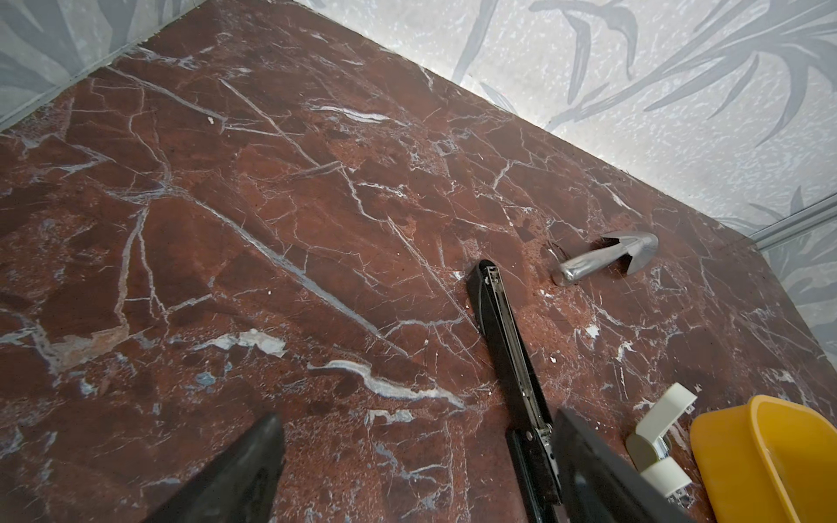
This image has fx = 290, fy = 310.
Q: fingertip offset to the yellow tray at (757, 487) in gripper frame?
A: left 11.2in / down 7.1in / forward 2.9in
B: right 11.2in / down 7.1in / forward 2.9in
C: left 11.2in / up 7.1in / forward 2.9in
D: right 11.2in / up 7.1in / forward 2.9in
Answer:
B
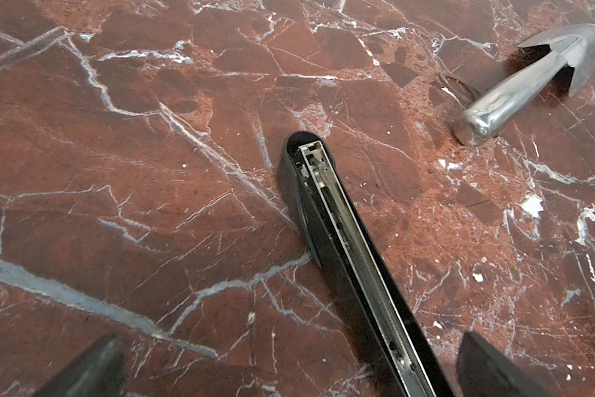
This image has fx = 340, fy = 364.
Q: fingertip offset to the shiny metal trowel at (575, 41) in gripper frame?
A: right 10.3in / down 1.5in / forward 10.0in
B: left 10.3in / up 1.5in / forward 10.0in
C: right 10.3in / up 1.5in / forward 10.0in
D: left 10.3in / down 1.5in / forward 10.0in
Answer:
C
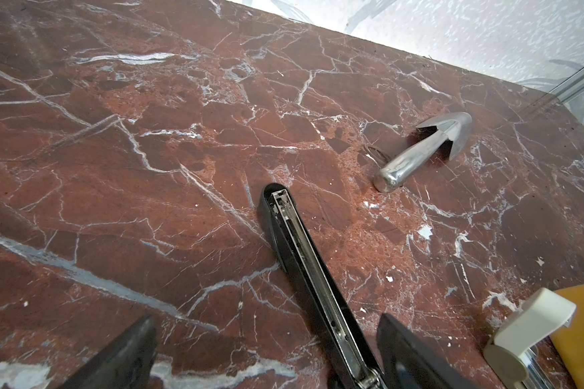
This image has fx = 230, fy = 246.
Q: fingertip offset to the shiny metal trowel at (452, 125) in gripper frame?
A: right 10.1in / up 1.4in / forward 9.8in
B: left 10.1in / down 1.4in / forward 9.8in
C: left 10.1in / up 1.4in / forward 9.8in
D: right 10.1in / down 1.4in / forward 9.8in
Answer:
A
